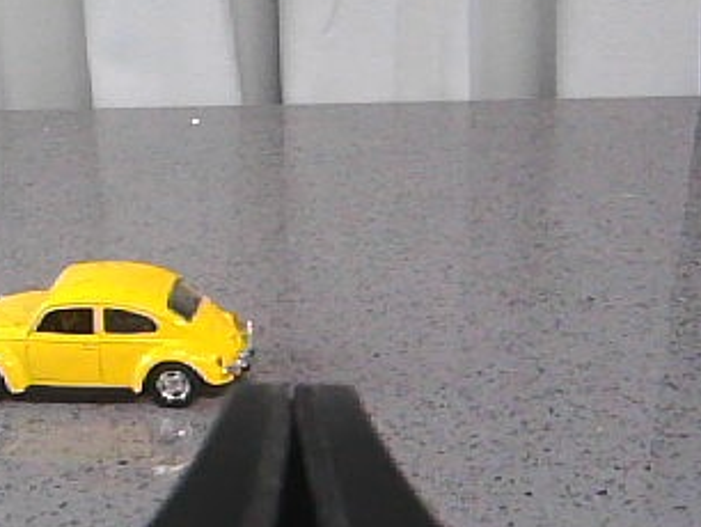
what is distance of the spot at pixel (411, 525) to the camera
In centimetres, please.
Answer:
8.7
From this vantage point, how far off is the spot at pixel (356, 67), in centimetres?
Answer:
75.1
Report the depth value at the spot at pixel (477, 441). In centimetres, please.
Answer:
37.3
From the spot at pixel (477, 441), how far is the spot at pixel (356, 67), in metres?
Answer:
0.424
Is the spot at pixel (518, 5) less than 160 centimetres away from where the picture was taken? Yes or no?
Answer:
yes
